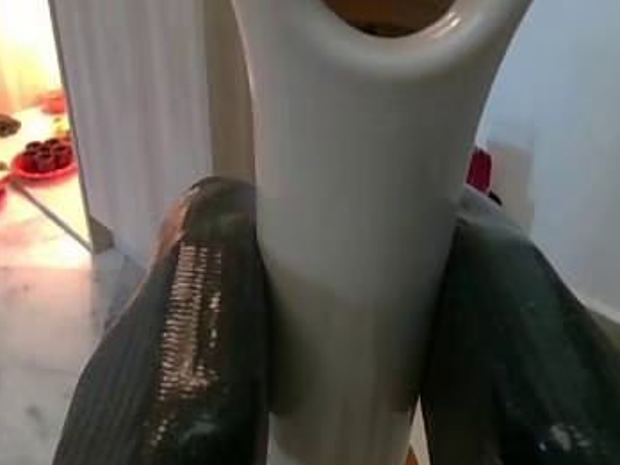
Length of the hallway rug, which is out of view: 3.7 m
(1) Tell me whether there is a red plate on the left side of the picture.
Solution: Yes, there is.
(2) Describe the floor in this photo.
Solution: The floor is a pale, marble-like surface with grey markings.
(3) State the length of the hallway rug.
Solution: The hallway rug is 3.7 m long.
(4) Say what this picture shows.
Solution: A smooth white handle-like object with an opening at its top stands between two dark gripper fingers, with a pale floor, a light wall and a red plate of dark items in the background.
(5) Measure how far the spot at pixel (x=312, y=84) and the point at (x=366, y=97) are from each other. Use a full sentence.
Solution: In the real scene, the spot at pixel (x=312, y=84) and the point at (x=366, y=97) are separated by 0.2 inches, point to point.
